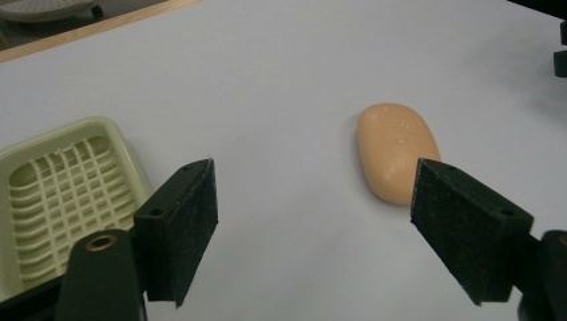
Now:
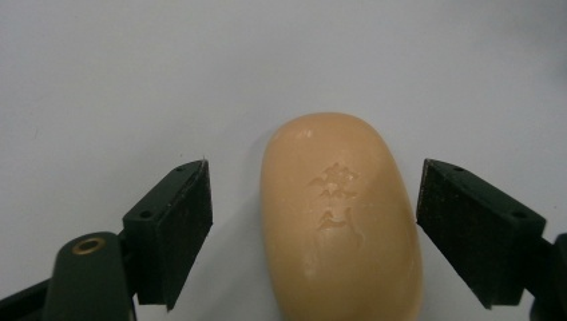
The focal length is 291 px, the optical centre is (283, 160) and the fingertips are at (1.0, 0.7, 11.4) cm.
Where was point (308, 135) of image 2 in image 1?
[384, 110]
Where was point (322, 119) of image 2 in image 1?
[390, 104]
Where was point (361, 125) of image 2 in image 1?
[411, 110]
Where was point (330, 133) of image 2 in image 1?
[395, 110]
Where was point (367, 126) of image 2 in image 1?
[414, 111]
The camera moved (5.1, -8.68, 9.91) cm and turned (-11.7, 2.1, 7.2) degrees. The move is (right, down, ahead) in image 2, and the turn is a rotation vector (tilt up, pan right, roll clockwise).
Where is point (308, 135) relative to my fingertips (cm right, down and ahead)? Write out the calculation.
Same point in image 1: (384, 110)
Lens distortion: small
Without the rotation = (384, 110) rotated by (11.7, -2.1, -7.2) degrees = (367, 34)
Disparity in y = 34 - 135 = -101 px
Pixels from centre = 34 - 160 = -126 px
Depth = (focal length × move down - pixels from centre × move ahead) / disparity = (291 × (-8.68) - (-126) × 9.91) / (-101) = (-2525.88 - (-1248.66)) / (-101) = -1277.22 / (-101) = 12.6 cm
Right of the camera = (x - centre x) × depth / focal length = (308 - 283) × 12.6 / 291 = 1.1 cm
Down from the camera = (y - centre y) × depth / focal length = (135 - 160) × 12.6 / 291 = -1.1 cm
From the fingertips = (right, down, depth) - fingertips = (1.1, -1.1, 12.6) - (1.0, 0.7, 11.4) = (0.1, -1.8, 1.2) cm
Between the fingers? no
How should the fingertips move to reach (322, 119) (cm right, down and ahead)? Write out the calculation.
Same point in image 1: (390, 104)
Lens distortion: small
Without the rotation = (390, 104) rotated by (11.7, -2.1, -7.2) degrees = (373, 27)
Disparity in y = 27 - 119 = -92 px
Pixels from centre = 27 - 160 = -133 px
Depth = (focal length × move down - pixels from centre × move ahead) / disparity = (291 × (-8.68) - (-133) × 9.91) / (-92) = (-2525.88 - (-1318.03)) / (-92) = -1207.85 / (-92) = 13.1 cm
Right of the camera = (x - centre x) × depth / focal length = (322 - 283) × 13.1 / 291 = 1.8 cm
Down from the camera = (y - centre y) × depth / focal length = (119 - 160) × 13.1 / 291 = -1.8 cm
From the fingertips = (right, down, depth) - fingertips = (1.8, -1.8, 13.1) - (1.0, 0.7, 11.4) = (0.8, -2.5, 1.7) cm
Between the fingers? no
